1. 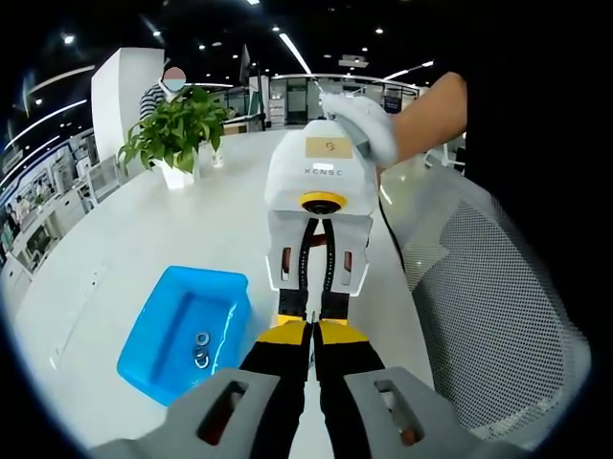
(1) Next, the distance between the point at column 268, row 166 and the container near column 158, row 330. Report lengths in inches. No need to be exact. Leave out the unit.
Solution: 26
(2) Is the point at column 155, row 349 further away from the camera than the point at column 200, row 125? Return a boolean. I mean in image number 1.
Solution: False
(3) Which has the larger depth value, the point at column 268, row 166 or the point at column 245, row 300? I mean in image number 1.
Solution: point at column 268, row 166
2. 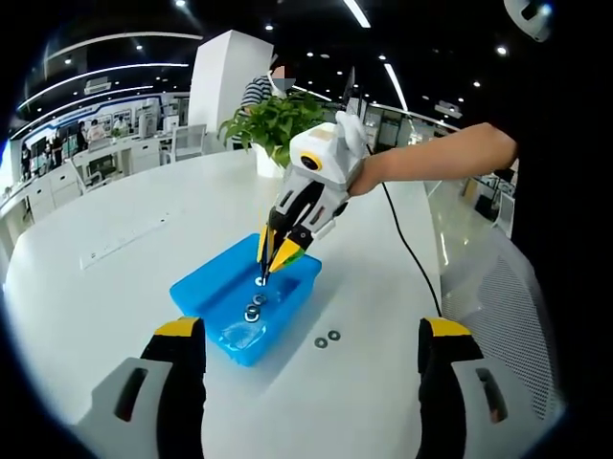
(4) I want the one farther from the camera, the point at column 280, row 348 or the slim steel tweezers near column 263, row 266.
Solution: slim steel tweezers near column 263, row 266
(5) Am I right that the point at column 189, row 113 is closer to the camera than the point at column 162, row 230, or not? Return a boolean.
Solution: False
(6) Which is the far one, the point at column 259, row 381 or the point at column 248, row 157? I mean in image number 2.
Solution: point at column 248, row 157
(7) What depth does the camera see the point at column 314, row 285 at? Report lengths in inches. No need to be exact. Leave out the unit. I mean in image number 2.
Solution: 12
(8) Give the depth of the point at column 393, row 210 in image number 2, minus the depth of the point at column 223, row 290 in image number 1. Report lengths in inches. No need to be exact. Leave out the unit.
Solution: 16
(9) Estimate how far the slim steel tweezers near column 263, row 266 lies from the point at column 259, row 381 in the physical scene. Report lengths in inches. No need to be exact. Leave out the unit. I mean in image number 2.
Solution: 5
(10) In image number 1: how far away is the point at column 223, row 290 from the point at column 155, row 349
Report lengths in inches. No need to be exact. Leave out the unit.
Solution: 5
